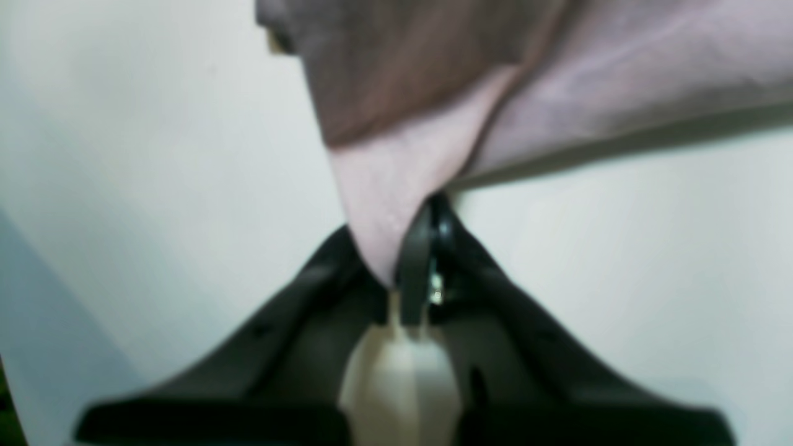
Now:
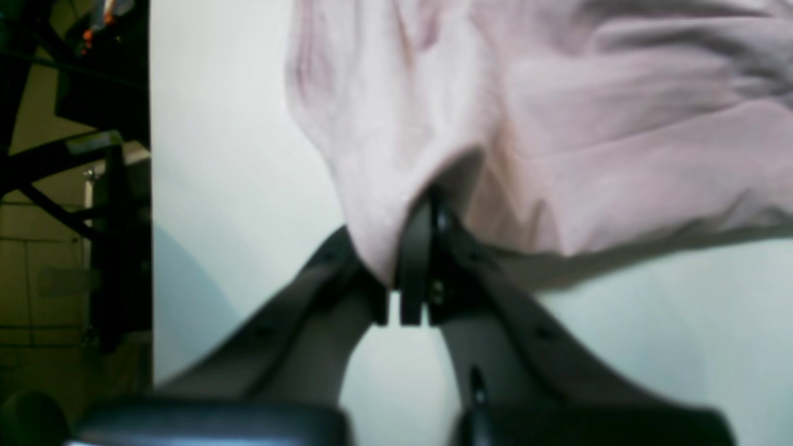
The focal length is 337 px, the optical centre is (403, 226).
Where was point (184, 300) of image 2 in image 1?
[42, 323]
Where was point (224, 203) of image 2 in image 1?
[111, 152]
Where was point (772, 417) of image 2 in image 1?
out of view
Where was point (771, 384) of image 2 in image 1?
out of view
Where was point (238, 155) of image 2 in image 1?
[139, 54]
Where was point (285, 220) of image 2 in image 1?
[248, 208]
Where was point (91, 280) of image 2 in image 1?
out of view
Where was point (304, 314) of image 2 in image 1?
on the gripper
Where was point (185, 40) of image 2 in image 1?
out of view
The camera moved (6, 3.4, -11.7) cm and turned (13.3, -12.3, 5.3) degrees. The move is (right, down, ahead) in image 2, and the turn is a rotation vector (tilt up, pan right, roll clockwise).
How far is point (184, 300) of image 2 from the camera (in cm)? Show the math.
In image 1: (42, 323)
Lens distortion: too large to triangulate
Depth by eye ≈ 28.8 cm
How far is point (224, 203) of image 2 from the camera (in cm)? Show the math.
In image 1: (111, 152)
Lens distortion: small
Corrected for the turn = (111, 152) rotated by (-13.3, 12.3, -5.3) degrees = (221, 256)
Disparity in y = 256 − 203 = 53 px
Pixels from centre = 256 − 226 = 30 px
Depth = (focal length × move down − pixels from centre × move ahead) ÷ disparity = (337 × 3.4 − 30 × (-11.7)) ÷ 53 = (1145.8 − (-351)) ÷ 53 = 1496.8 ÷ 53 = 28.2 cm
